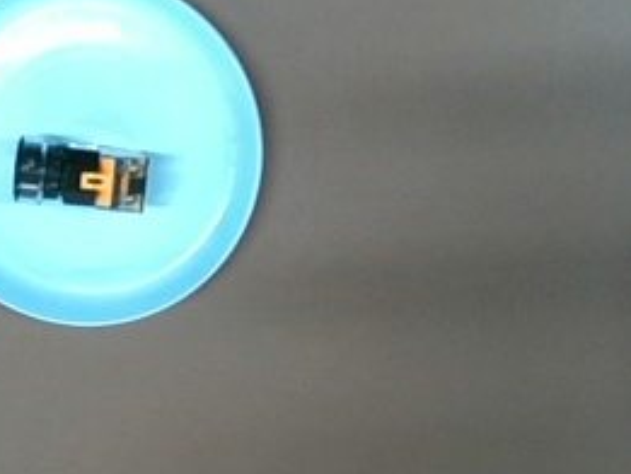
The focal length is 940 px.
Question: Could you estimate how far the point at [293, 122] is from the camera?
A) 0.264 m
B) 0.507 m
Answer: B

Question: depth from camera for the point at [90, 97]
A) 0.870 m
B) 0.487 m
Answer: B

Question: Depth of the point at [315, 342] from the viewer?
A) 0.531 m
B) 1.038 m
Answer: A

